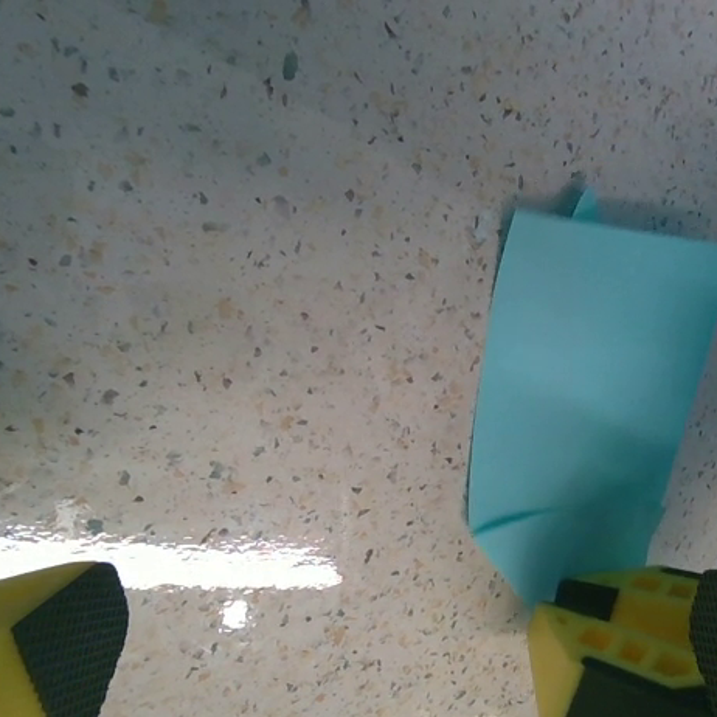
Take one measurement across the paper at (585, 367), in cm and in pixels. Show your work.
True size ≈ 13.0 cm
Edge pixels: (519, 594), (626, 231)
Size in the image = √((626 − 519)² + (594 − 231)²) = 378 px
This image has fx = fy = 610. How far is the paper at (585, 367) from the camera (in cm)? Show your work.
Depth = focal length × true size ÷ size in the image = 610 × 13.0 ÷ 378 = 21.0 cm
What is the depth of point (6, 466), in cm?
11.5
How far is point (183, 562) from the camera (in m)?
0.140
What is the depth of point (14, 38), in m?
0.100
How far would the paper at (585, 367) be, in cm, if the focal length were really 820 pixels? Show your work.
Depth = focal length × true size ÷ size in the image = 820 × 13.0 ÷ 378 = 28.2 cm
